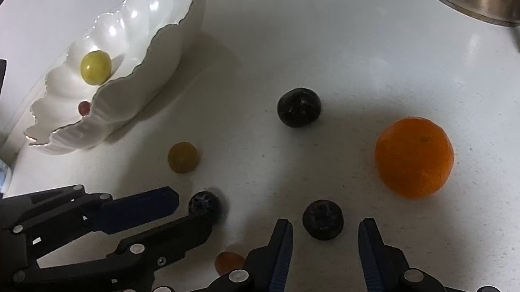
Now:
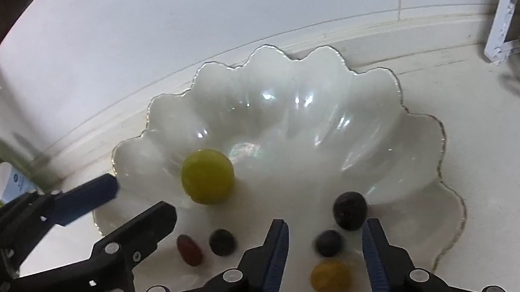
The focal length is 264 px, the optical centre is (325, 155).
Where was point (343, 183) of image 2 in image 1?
hidden
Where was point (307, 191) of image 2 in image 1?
hidden
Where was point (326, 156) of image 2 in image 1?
hidden
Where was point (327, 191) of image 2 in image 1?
hidden
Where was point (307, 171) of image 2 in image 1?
hidden
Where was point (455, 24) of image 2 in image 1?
out of view
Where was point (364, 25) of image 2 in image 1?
out of view
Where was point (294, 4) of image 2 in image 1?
out of view
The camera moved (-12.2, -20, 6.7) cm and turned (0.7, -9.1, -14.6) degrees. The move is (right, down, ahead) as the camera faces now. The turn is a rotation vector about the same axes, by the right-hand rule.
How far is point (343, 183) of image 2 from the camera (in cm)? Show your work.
Same point in image 1: hidden, so can't triangulate
Depth by eye ~ 22.0 cm
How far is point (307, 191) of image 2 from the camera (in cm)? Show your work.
Same point in image 1: hidden, so can't triangulate
Depth by eye ~ 22.2 cm
